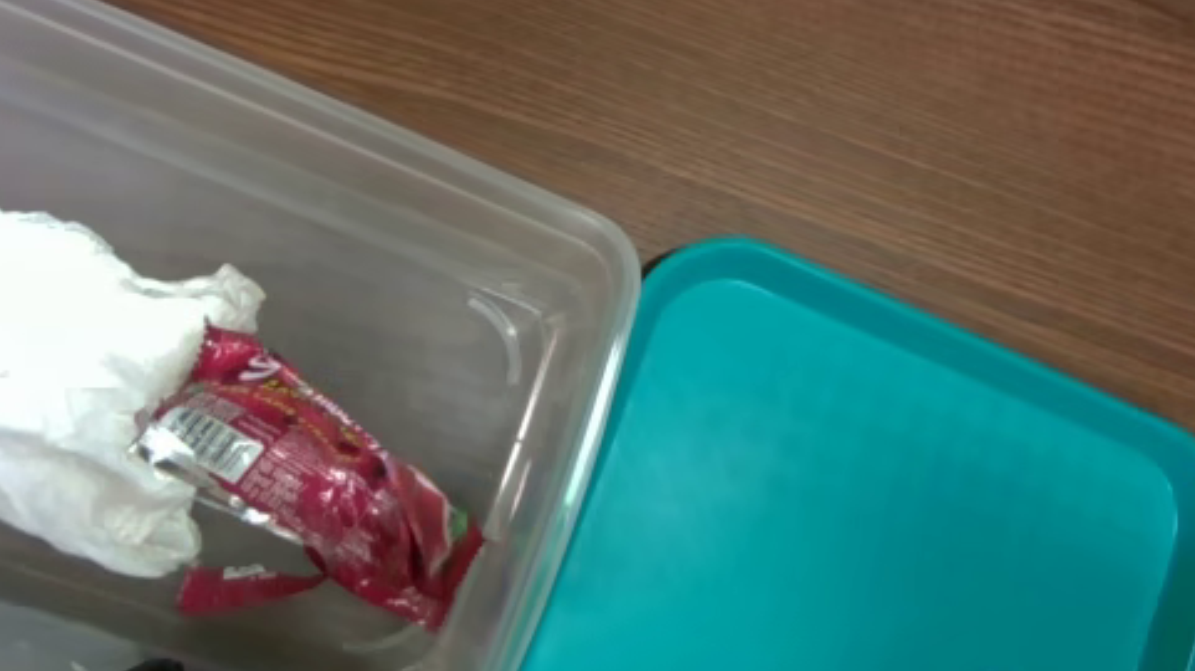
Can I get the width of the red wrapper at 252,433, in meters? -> My estimate is 0.041 meters.
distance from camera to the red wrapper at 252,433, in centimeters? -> It's 25.0 centimeters away.
